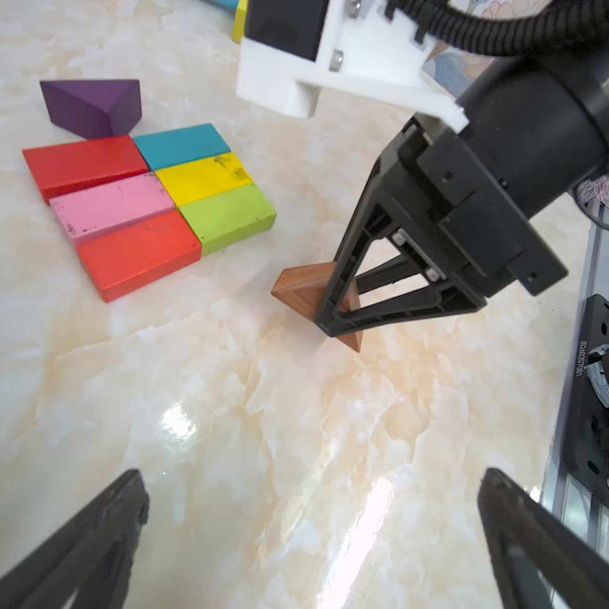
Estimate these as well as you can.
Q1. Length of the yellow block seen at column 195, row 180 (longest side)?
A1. ~5.7cm

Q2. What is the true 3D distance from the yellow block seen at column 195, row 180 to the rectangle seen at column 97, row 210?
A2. ~6.2cm

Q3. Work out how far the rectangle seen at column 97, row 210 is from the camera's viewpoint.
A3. ~19.6cm

